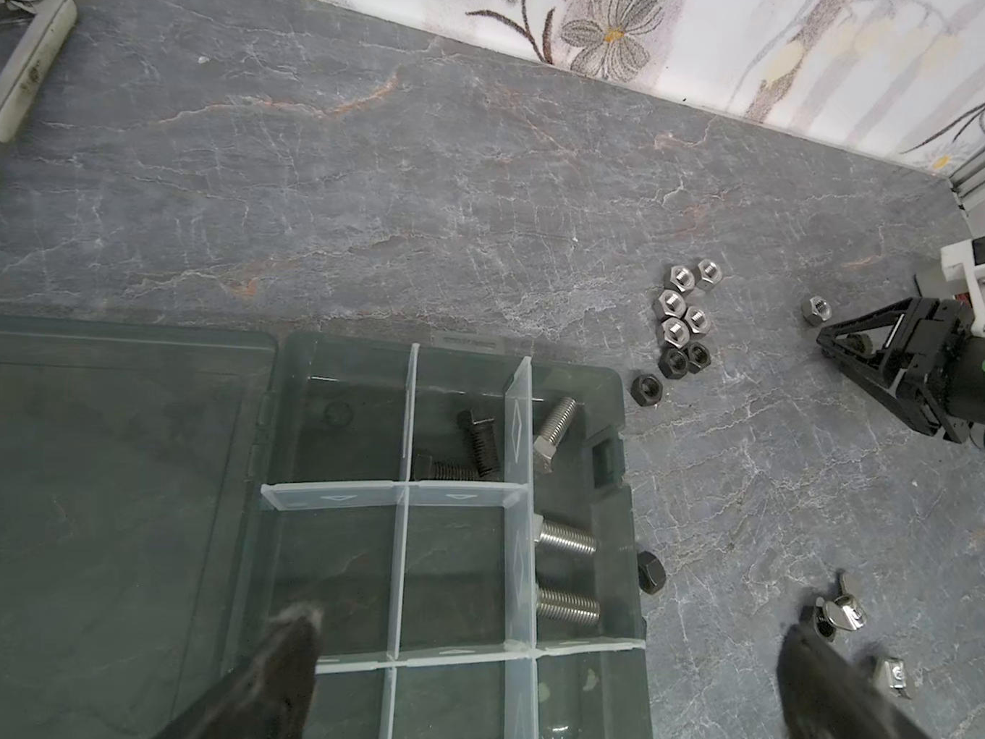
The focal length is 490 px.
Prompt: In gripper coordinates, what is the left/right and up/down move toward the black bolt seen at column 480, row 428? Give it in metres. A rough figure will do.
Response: Left by 0.04 m; down by 0.08 m.

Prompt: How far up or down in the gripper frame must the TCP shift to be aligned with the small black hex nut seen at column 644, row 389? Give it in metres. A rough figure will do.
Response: Down by 0.09 m.

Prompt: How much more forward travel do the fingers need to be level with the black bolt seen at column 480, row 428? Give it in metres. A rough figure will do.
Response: ~0.19 m.

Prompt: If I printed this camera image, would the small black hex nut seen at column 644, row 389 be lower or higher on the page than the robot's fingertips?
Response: Higher.

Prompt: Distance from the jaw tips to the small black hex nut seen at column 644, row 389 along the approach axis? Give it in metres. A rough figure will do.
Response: ~0.26 m.

